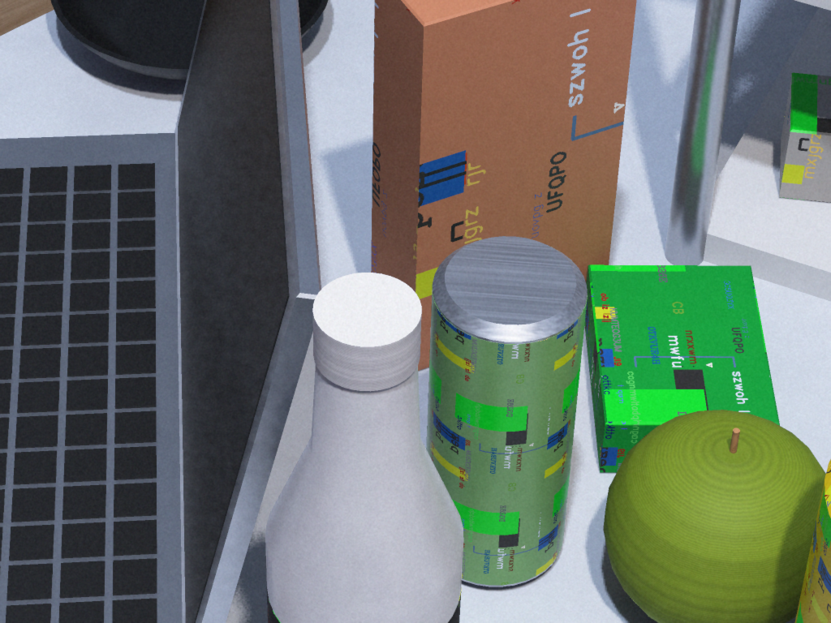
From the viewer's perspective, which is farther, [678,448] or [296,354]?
[678,448]

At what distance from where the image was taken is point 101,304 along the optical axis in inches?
38.02

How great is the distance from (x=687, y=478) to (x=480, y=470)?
0.073m

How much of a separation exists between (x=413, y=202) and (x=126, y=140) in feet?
0.641

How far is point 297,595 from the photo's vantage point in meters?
0.698

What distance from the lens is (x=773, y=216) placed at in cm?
101.2

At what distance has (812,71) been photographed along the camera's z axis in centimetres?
108.7

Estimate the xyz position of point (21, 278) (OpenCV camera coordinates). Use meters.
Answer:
(-0.163, -0.014, 0.977)

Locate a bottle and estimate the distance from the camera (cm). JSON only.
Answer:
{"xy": [365, 476], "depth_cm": 67.2}

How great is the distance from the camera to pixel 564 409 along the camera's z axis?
0.822 meters

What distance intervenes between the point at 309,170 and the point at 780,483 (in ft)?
0.670

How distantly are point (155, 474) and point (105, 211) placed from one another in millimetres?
156

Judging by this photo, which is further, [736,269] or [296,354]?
[736,269]

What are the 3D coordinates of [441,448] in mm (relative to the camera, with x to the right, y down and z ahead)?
(9, 49, 838)

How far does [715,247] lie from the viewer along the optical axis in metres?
1.006

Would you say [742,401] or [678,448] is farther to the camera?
[742,401]

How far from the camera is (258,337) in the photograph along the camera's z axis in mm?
758

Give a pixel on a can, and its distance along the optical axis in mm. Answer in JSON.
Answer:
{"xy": [505, 400], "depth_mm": 805}

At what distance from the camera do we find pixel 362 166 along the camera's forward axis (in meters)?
1.055
